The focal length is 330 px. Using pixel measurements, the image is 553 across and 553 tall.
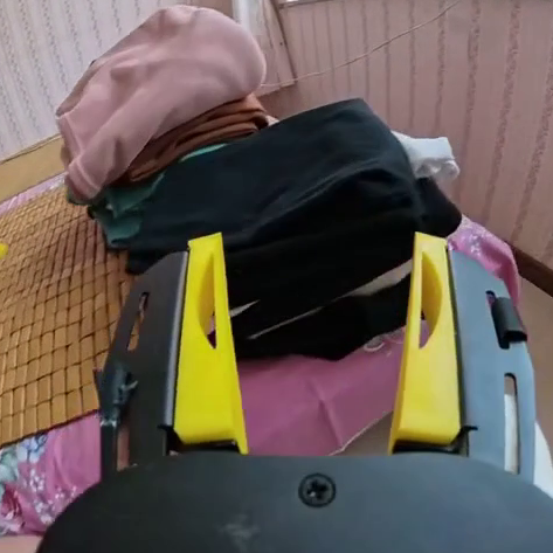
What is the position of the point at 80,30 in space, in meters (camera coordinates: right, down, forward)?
(-1.031, -1.160, 1.187)

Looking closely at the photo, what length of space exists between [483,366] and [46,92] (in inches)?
77.40

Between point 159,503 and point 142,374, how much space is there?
0.034 meters

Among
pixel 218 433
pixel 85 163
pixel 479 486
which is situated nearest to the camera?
pixel 479 486

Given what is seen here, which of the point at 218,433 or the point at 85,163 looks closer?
the point at 218,433

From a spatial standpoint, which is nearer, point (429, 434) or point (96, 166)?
point (429, 434)

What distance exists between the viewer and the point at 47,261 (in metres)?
0.461

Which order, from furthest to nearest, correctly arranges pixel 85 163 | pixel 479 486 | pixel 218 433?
1. pixel 85 163
2. pixel 218 433
3. pixel 479 486

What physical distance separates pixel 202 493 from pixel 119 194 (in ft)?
1.672

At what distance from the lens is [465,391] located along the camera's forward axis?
64 millimetres

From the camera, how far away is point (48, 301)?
385 millimetres

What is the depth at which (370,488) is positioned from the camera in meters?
0.047

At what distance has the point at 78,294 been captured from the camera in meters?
0.384

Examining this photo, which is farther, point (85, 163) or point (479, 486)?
point (85, 163)

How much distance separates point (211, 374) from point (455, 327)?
0.204ft

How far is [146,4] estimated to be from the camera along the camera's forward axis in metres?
1.327

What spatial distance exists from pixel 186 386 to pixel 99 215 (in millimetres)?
515

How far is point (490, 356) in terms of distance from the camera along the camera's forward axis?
0.069 metres

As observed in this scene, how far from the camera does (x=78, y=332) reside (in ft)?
1.108

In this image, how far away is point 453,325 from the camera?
7.7 cm

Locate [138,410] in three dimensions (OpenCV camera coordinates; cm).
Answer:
(-3.2, 3.1, 6.9)

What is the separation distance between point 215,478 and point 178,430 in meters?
0.018

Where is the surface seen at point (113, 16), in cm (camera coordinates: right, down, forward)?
(-91.4, -131.2, 127.7)
